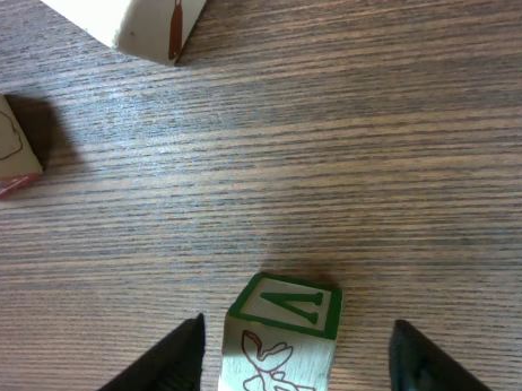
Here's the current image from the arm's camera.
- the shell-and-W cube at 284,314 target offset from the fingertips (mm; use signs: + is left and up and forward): [3, 2, 6]
